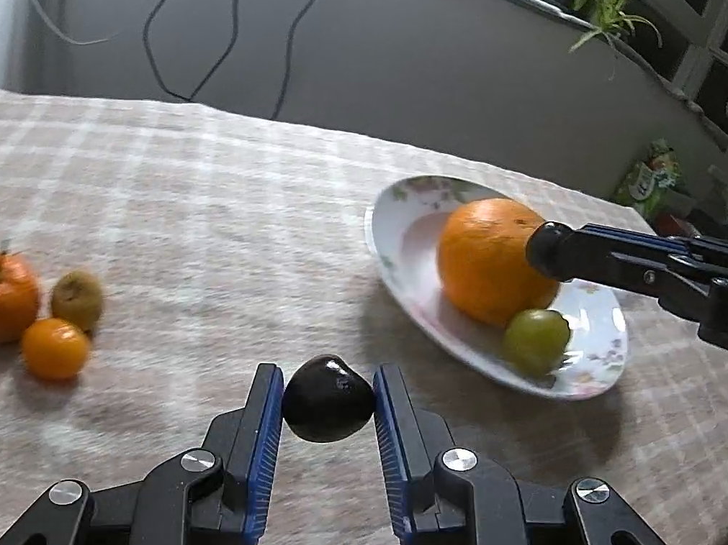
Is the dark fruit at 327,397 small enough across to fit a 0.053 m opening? yes
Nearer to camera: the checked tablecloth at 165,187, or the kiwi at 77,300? Should be the kiwi.
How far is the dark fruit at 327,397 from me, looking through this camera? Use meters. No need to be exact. Maybe 0.11 m.
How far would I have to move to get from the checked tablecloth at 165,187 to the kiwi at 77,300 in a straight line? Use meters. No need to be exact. Close to 0.12 m.
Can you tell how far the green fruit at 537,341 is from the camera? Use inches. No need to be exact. Estimated at 7 in.
